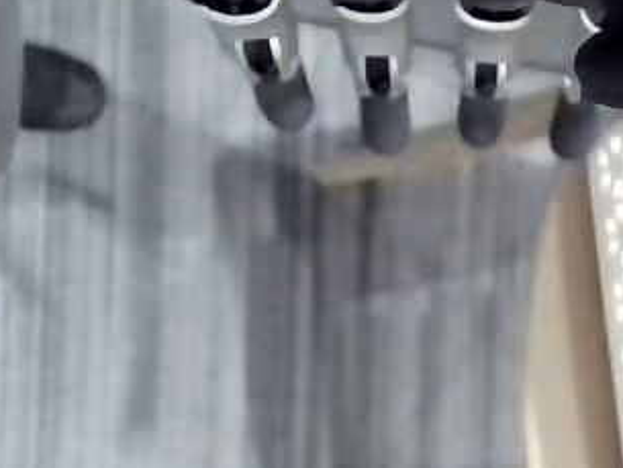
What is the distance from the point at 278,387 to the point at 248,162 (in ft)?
0.779

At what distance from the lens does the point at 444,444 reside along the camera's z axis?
71.5cm

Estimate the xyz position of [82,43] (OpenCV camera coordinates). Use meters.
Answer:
(-0.198, -0.170, 0.625)

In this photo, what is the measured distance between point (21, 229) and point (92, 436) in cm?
20.0

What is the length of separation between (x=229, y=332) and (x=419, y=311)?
0.691 ft

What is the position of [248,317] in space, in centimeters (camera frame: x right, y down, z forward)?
(-6.2, 8.7, 66.8)

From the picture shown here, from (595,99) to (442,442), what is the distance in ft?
2.305

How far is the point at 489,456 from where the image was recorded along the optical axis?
726 mm

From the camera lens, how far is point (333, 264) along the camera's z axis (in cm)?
68.8

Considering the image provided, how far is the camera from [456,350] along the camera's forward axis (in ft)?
2.362

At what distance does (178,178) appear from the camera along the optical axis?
2.126 feet

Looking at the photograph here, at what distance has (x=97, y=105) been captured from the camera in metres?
0.630

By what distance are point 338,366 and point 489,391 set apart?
195 millimetres

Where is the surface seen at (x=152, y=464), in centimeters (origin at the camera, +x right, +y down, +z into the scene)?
(-15.0, 22.6, 64.8)

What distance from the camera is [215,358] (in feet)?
2.167

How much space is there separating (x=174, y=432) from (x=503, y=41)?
592 millimetres

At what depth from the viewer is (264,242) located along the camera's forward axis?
2.202ft

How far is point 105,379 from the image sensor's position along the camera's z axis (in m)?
0.637
